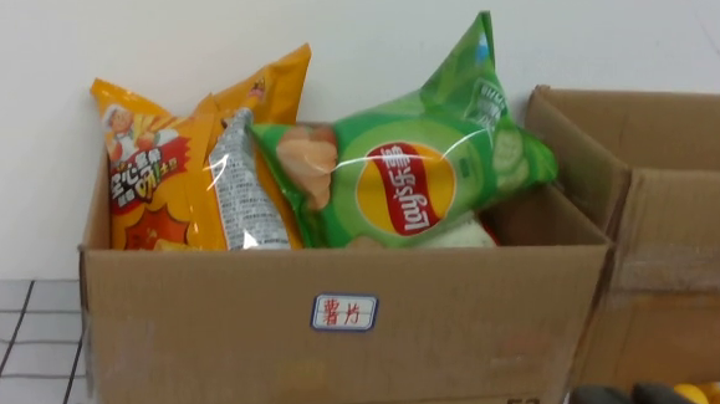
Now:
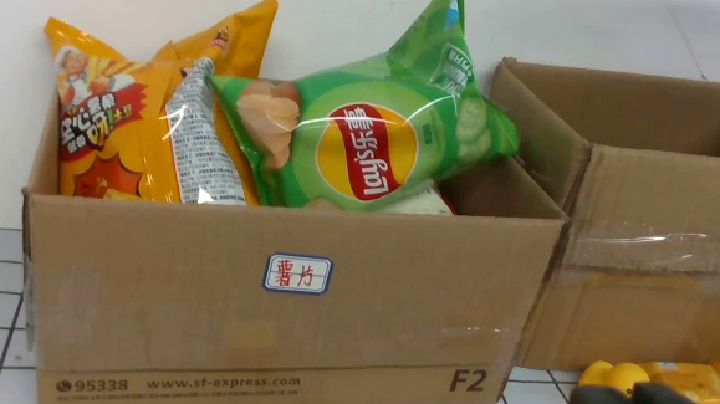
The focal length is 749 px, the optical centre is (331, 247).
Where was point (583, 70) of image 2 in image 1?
[618, 92]
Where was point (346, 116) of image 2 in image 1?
[383, 155]
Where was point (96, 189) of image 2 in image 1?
[146, 240]
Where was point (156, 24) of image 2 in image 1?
[196, 77]
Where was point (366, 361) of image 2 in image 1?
[416, 394]
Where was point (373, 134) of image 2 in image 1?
[411, 171]
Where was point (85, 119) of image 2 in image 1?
[133, 174]
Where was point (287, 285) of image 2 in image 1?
[334, 324]
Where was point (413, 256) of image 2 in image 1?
[457, 289]
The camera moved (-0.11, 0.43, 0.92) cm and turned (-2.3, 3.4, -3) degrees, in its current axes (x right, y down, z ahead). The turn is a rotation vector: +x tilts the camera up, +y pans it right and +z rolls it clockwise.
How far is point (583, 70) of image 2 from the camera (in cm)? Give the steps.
Same point in image 1: (618, 92)
Lens distortion: small
With the camera's turn undone = (618, 92) rotated by (2.3, -3.4, 3) degrees = (579, 78)
Parallax in y = 78 - 70 = 8 px, too small to triangulate
Depth by eye ~ 62.8 cm
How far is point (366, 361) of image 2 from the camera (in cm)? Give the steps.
Same point in image 1: (416, 394)
Lens distortion: small
With the camera's turn undone = (416, 394) rotated by (2.3, -3.4, 3) degrees = (364, 365)
Parallax in y = 365 - 361 = 4 px, too small to triangulate
Depth by eye ~ 47.1 cm
